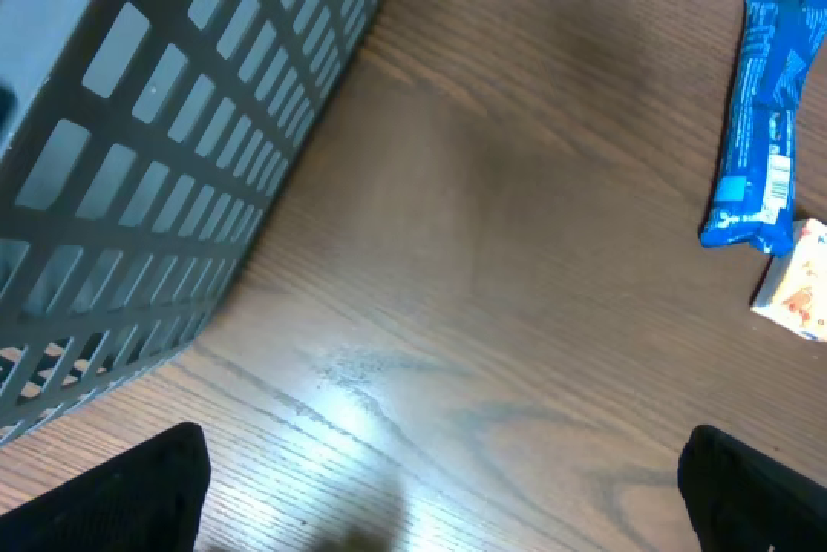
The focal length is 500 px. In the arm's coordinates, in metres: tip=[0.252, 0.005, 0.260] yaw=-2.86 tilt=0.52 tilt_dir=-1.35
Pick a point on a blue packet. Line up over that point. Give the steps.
Blue packet: pixel (786, 23)
Spot straight below the gripper: (427, 345)
Gap right in the image ≈ 0.256 m
Gap up in the image ≈ 0.234 m
Image right, in the arm's axes = (cos(yaw), sin(yaw)) = (cos(-2.86), sin(-2.86)) = (-0.961, -0.278)
Image up, in the arm's axes = (-sin(yaw), cos(yaw)) = (0.278, -0.961)
Move = gap right × image right + gap up × image up = 0.256 × (-0.961, -0.278) + 0.234 × (0.278, -0.961) = (-0.181, -0.296) m
Target = tip + move = (0.252, 0.005) + (-0.181, -0.296) = (0.071, -0.291) m
Length of the move = √((-0.181)² + (-0.296)²) = 0.347 m
Already lined up (within 0.02 m)? 0.347 ≥ 0.02, so no
